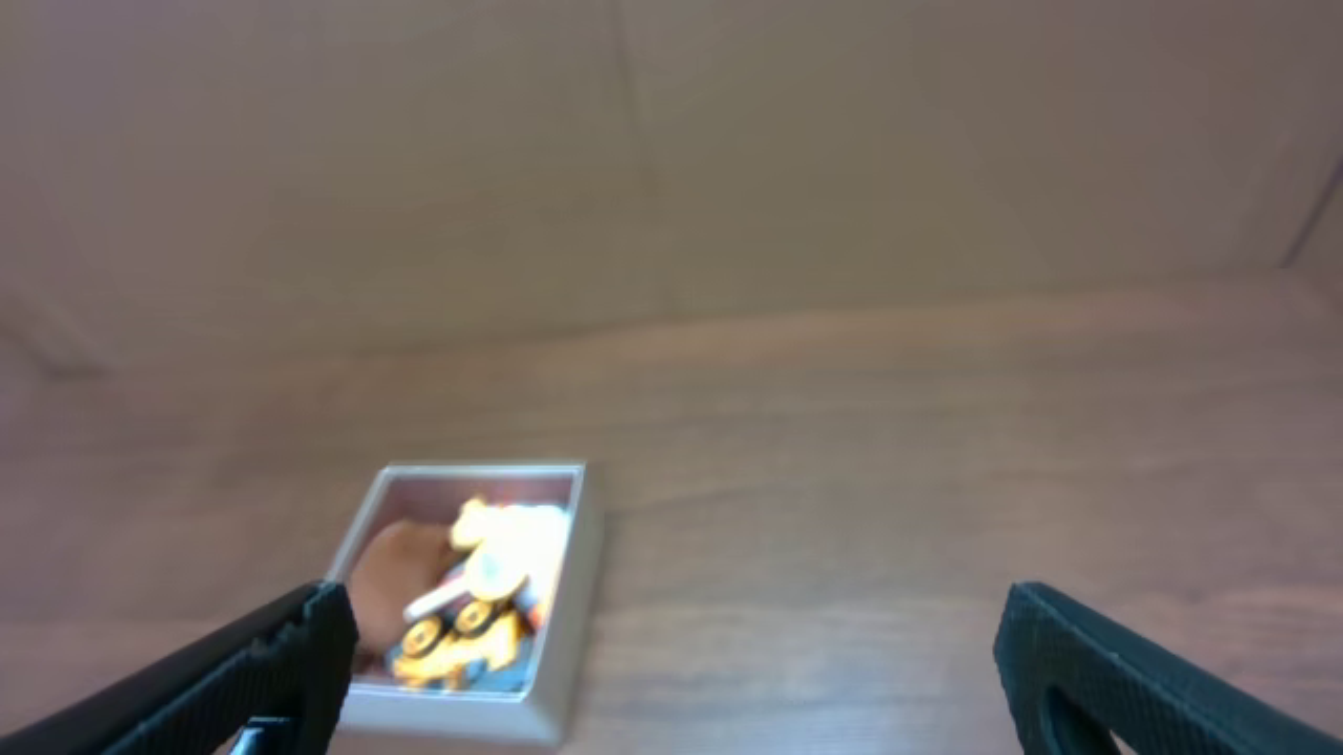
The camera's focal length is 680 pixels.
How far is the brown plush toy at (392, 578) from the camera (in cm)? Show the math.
Real size ≈ 5.8 cm
Edge pixels: (362, 556), (418, 597)
Apparent size = √((418 - 362)² + (597 - 556)²) = 69 px
Depth = focal length × real size / apparent size = 680 × 5.8 / 69 = 57.2 cm
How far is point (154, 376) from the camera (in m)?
0.953
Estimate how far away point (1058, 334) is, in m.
0.716
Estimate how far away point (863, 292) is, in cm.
79.1
